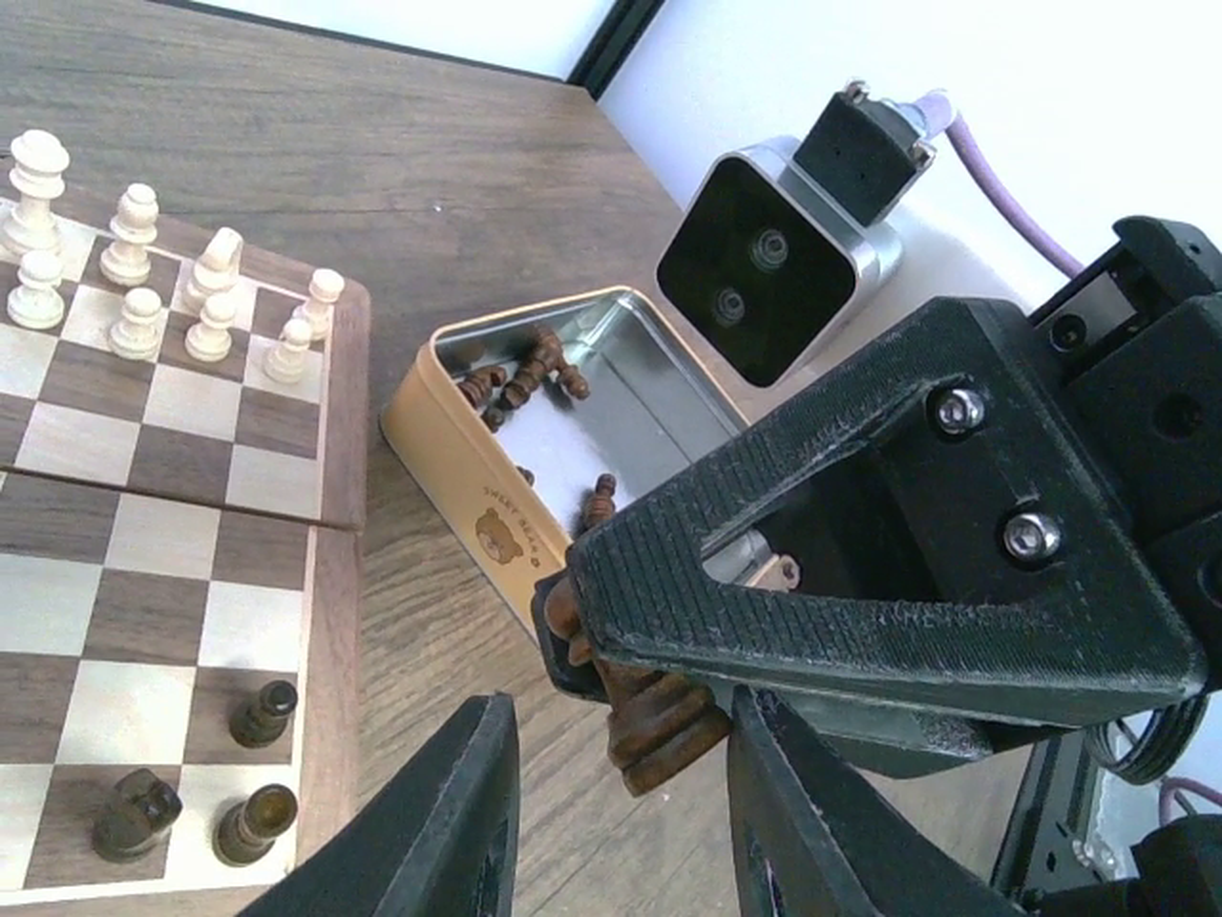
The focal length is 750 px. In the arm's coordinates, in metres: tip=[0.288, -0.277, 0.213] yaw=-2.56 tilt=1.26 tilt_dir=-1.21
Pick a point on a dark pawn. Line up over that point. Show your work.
Dark pawn: at (142, 807)
Spot straight below the gripper: (623, 737)
Error right in the image: about -0.042 m
Error up in the image: about 0.022 m, after correcting for the viewing angle (in raw pixels, the point is below the landing spot)
Image right, in the arm's axes = (cos(yaw), sin(yaw)) = (cos(-2.56), sin(-2.56)) = (-0.836, -0.549)
Image up, in the arm's axes = (-sin(yaw), cos(yaw)) = (0.549, -0.836)
Move = error right * image right + error up * image up = -0.042 * (-0.836, -0.549) + 0.022 * (0.549, -0.836) = (0.047, 0.005) m
Target = tip + move = (0.288, -0.277) + (0.047, 0.005) = (0.335, -0.272) m
Length of the move = sqrt(0.047^2 + 0.005^2) = 0.047 m
Lined up before the move (within 0.02 m)? 0.047 >= 0.02, so no
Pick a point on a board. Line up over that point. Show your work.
Board: at (167, 425)
Spot straight below the gripper: (623, 737)
Error right in the image: about -0.082 m
Error up in the image: about 0.157 m
Image right, in the arm's axes = (cos(yaw), sin(yaw)) = (cos(-2.56), sin(-2.56)) = (-0.836, -0.549)
Image up, in the arm's axes = (-sin(yaw), cos(yaw)) = (0.549, -0.836)
Move = error right * image right + error up * image up = -0.082 * (-0.836, -0.549) + 0.157 * (0.549, -0.836) = (0.155, -0.086) m
Target = tip + move = (0.288, -0.277) + (0.155, -0.086) = (0.443, -0.363) m
Length of the move = sqrt(0.155^2 + (-0.086)^2) = 0.177 m
Lined up before the move (within 0.02 m)? 0.177 >= 0.02, so no
